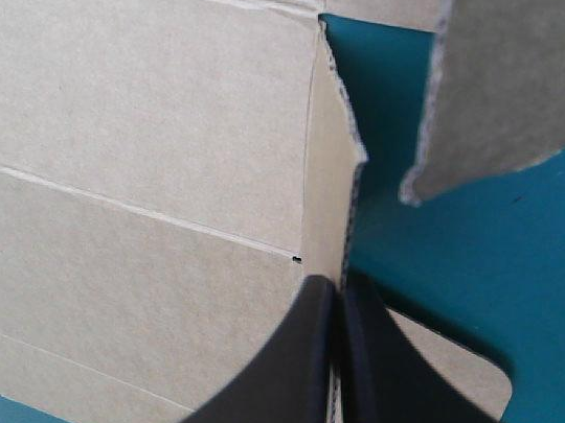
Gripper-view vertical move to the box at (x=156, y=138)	Up
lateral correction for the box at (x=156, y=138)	Left
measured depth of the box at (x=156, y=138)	0.216 m
